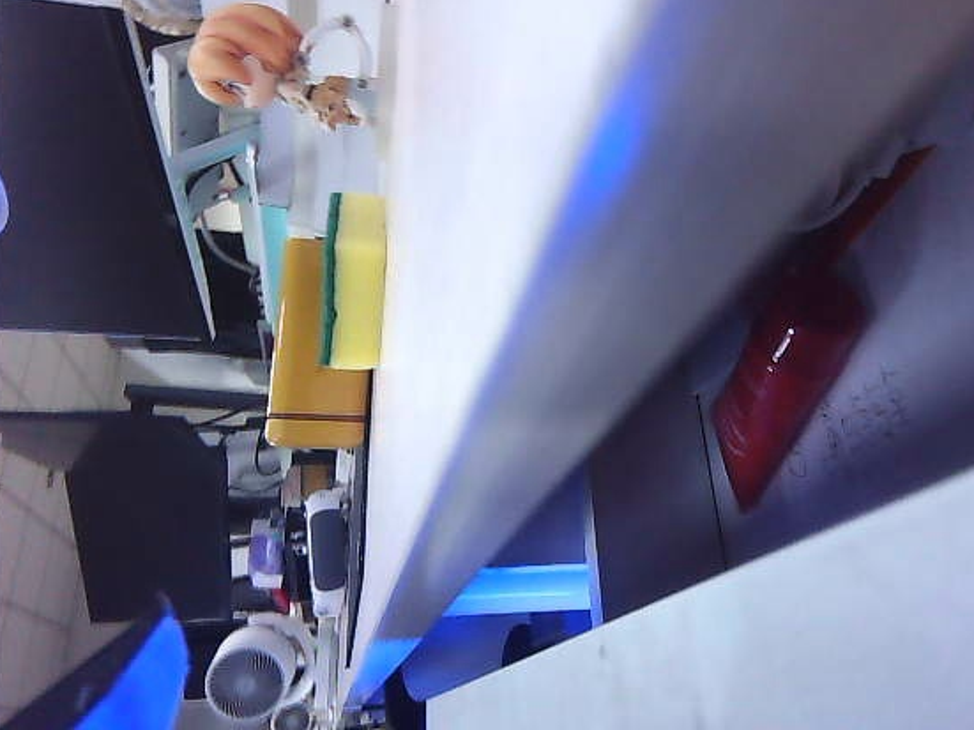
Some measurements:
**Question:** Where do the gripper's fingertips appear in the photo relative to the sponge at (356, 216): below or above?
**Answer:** below

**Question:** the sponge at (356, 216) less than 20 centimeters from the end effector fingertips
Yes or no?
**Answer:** no

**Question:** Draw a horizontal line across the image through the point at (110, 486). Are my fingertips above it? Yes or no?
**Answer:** no

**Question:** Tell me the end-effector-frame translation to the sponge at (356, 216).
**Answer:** 11.6 centimeters to the left, then 11.3 centimeters down, then 34.6 centimeters forward

